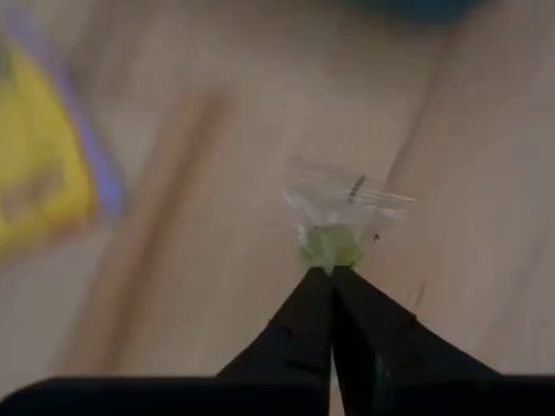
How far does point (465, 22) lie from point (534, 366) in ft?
0.49

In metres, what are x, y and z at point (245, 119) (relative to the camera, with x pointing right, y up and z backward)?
(-0.013, 0.036, -0.171)

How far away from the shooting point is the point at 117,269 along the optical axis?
6.37 inches

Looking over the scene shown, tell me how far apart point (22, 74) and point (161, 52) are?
0.05 m

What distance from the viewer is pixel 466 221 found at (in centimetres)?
17.4

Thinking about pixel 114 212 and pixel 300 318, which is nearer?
pixel 300 318

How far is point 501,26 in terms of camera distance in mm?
184

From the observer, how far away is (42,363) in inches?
6.16

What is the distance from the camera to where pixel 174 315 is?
6.37 inches

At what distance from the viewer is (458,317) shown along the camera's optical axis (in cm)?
17.1

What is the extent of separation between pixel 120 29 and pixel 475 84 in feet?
0.49

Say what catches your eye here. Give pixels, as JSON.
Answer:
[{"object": "pale green candy", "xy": [335, 242]}]

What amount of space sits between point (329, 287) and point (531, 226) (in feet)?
0.43

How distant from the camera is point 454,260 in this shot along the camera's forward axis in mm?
173

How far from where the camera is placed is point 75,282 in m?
0.16

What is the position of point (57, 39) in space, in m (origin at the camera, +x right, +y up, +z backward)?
(-0.087, 0.067, -0.168)

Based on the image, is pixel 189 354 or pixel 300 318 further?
pixel 189 354

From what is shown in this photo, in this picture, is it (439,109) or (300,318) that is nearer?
(300,318)
